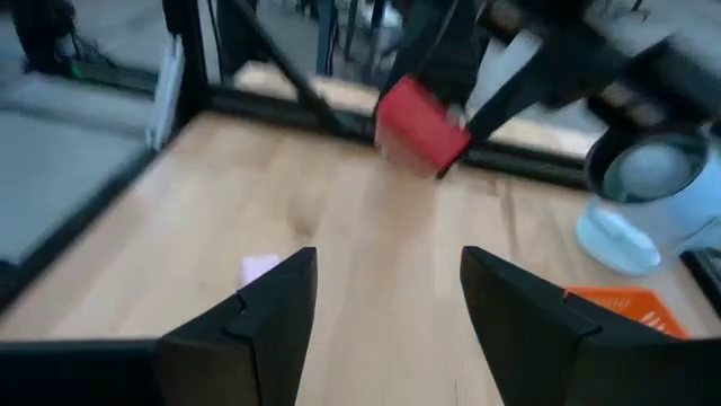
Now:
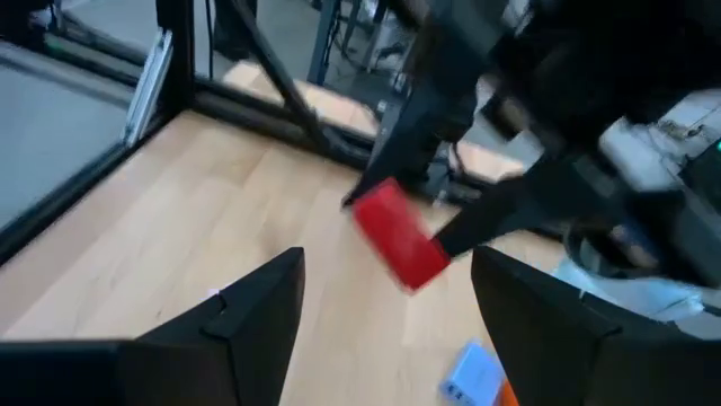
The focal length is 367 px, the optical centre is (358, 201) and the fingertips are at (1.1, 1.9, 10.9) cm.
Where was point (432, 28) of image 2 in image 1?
out of view
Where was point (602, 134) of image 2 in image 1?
[585, 11]
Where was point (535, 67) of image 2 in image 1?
out of view
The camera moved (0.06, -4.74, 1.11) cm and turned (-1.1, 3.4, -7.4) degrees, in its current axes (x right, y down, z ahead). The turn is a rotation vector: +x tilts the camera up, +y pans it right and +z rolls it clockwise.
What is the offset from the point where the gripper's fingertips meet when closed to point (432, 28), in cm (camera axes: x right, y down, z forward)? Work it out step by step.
Match in image 1: out of view, so can't triangulate
Depth by eye: about 13.2 cm
Right of the camera = (x - centre x) * depth / focal length = (432 - 358) * 13.2 / 367 = 2.7 cm
Down from the camera = (y - centre y) * depth / focal length = (28 - 201) * 13.2 / 367 = -6.2 cm
Offset = (right, down, depth) - fingertips = (2.7, -6.2, 13.2) - (1.1, 1.9, 10.9) = (1.6, -8.1, 2.3) cm
Between the fingers? no
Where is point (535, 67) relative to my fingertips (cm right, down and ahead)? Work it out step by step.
Match in image 1: out of view, so can't triangulate
Depth by eye: about 13.9 cm
Right of the camera = (x - centre x) * depth / focal length = (535 - 358) * 13.9 / 367 = 6.7 cm
Down from the camera = (y - centre y) * depth / focal length = (67 - 201) * 13.9 / 367 = -5.1 cm
Offset = (right, down, depth) - fingertips = (6.7, -5.1, 13.9) - (1.1, 1.9, 10.9) = (5.6, -7.0, 3.0) cm
Between the fingers? no
